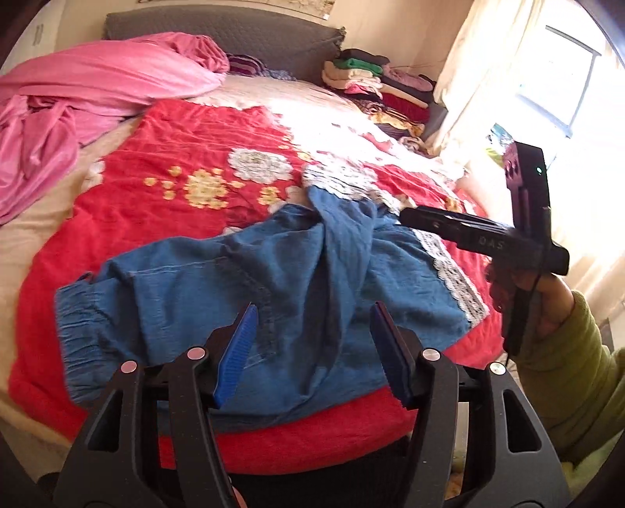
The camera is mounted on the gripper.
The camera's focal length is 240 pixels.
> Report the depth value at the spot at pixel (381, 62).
1497 mm
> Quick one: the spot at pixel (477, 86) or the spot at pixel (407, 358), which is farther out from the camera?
the spot at pixel (477, 86)
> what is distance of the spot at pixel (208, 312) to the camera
175 mm
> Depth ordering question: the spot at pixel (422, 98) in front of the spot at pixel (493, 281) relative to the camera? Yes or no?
no
